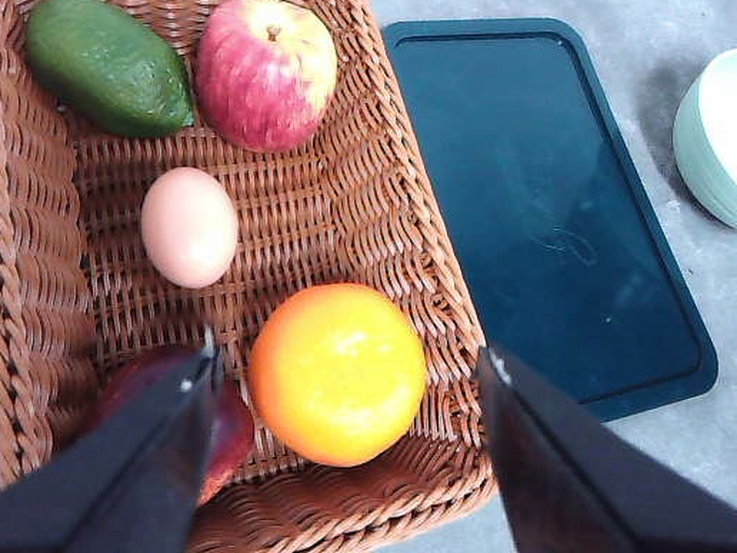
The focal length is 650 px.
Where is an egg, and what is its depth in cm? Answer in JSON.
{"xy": [189, 223], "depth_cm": 29.2}
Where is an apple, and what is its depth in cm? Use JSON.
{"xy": [266, 80], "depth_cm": 30.2}
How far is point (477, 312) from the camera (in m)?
0.372
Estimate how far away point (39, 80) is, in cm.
31.4
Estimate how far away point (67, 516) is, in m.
0.074
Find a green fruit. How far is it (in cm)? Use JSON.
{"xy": [94, 56], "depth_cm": 29.6}
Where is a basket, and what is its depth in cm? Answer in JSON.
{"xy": [339, 209], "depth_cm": 35.6}
